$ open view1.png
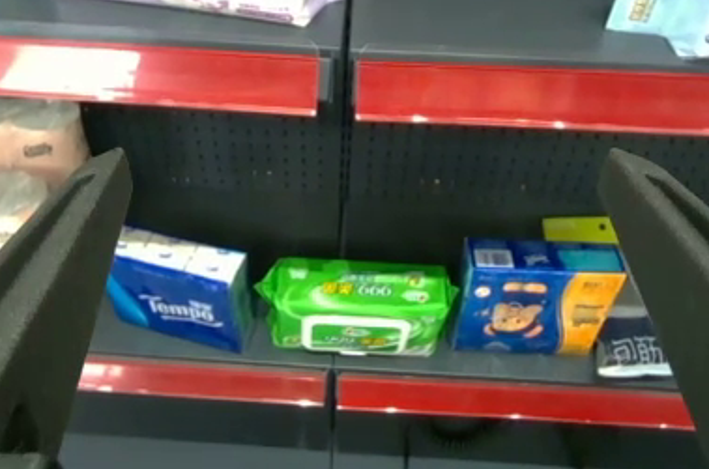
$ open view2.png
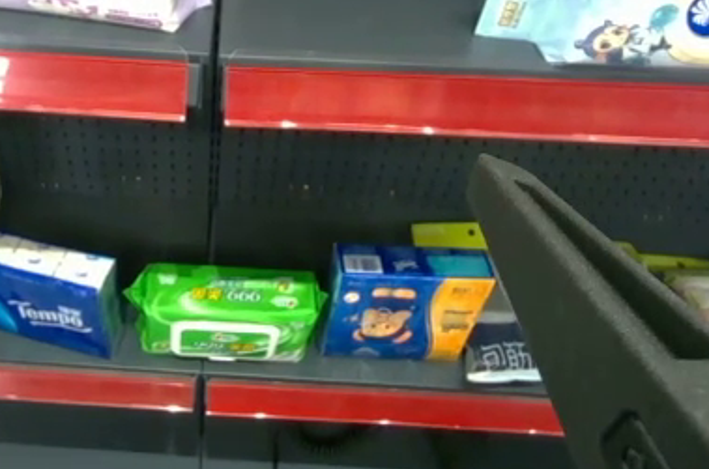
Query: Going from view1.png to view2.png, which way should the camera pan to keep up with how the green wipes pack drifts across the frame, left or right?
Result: left
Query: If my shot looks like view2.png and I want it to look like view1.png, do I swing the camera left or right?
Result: left
